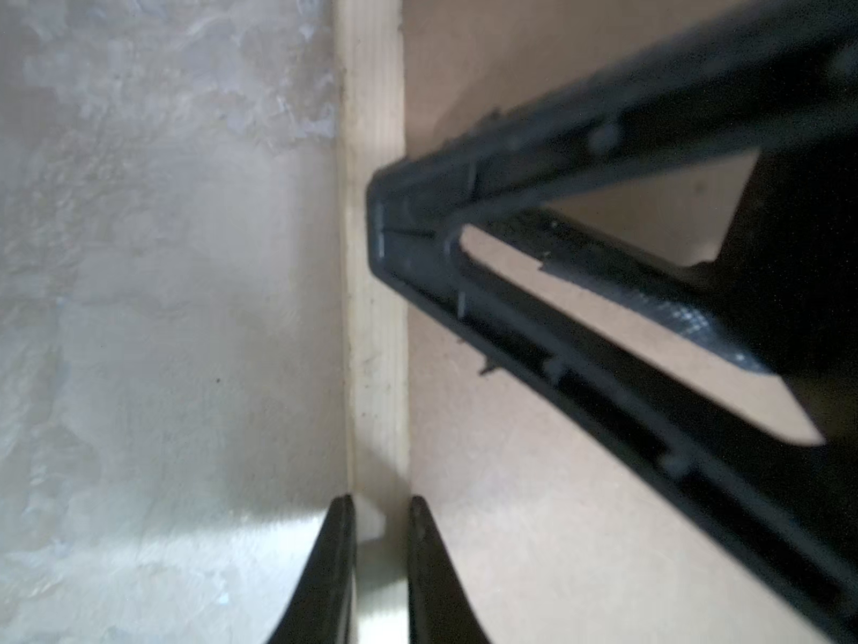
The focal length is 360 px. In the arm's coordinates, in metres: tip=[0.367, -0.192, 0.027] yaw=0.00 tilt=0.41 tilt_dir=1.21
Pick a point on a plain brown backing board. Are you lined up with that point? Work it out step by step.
Plain brown backing board: at (579, 560)
Spot straight below the gripper: (375, 519)
Offset right in the picture: about 0.070 m
Offset up in the picture: about -0.028 m
Picture right, in the arm's axes = (cos(yaw), sin(yaw)) = (cos(0.00), sin(0.00)) = (1.000, 0.000)
Picture up, in the arm's axes = (-sin(yaw), cos(yaw)) = (0.000, 1.000)
Move = offset right * picture right + offset up * picture up = 0.070 * (1.000, 0.000) + (-0.028) * (0.000, 1.000) = (0.070, -0.028) m
Target = tip + move = (0.367, -0.192) + (0.070, -0.028) = (0.437, -0.220) m
Distance to move = sqrt(0.070^2 + (-0.028)^2) = 0.075 m
Lined up (within 0.02 m)? 0.075 >= 0.02, so no
